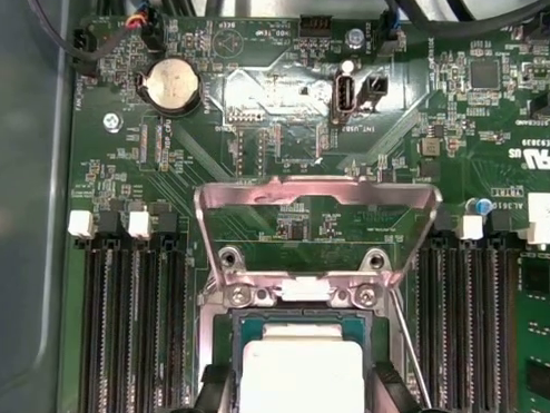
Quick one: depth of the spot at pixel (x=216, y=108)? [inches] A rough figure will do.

Close to 7 inches.

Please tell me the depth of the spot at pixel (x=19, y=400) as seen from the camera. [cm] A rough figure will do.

Maybe 14 centimetres.

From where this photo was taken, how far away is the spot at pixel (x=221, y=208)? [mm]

169 millimetres or so.

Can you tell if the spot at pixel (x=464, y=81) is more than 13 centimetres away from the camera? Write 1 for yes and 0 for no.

1

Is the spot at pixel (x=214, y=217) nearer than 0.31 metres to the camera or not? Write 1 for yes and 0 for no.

1

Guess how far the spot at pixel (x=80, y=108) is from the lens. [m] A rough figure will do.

The spot at pixel (x=80, y=108) sits about 0.17 metres away.

